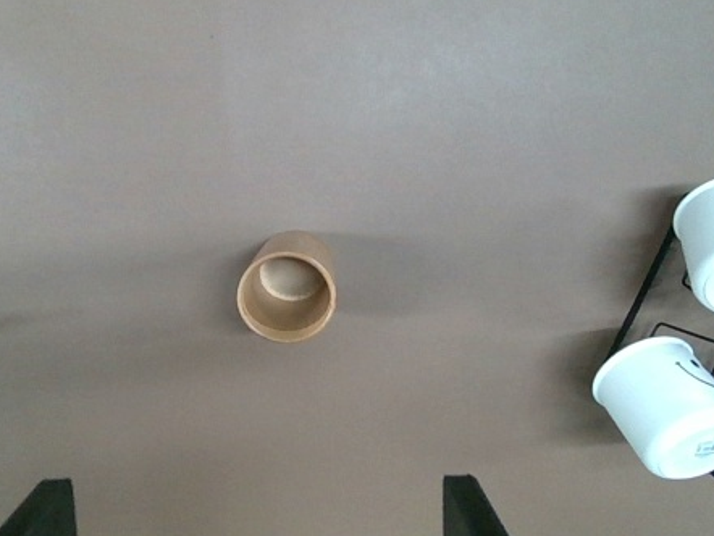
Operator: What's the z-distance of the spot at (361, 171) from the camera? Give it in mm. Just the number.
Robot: 627
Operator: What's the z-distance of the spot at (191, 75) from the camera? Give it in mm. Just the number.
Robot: 601
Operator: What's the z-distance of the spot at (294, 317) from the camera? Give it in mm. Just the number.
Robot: 582
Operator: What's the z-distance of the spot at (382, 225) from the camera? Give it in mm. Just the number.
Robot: 639
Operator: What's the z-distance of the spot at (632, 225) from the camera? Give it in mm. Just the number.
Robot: 648
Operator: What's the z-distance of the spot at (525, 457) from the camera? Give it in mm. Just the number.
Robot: 698
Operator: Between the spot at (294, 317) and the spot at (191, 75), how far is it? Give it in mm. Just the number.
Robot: 259
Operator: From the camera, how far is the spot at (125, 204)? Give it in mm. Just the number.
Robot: 625
